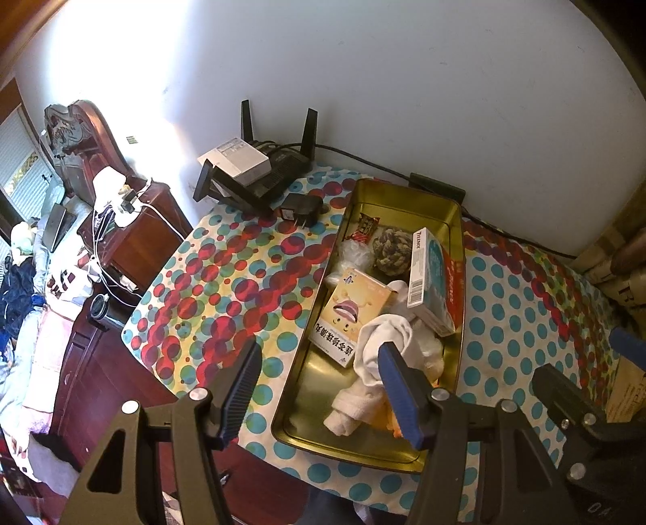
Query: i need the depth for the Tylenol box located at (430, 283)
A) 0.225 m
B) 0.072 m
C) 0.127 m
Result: A
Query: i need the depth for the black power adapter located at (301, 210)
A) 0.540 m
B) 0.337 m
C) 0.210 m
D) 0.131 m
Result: B
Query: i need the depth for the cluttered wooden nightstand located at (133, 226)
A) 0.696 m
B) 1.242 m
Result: A
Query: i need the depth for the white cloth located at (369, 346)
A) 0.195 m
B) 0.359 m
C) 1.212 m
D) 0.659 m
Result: A
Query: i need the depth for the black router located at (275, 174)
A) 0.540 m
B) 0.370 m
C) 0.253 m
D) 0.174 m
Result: B
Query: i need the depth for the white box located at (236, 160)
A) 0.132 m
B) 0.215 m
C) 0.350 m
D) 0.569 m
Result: C
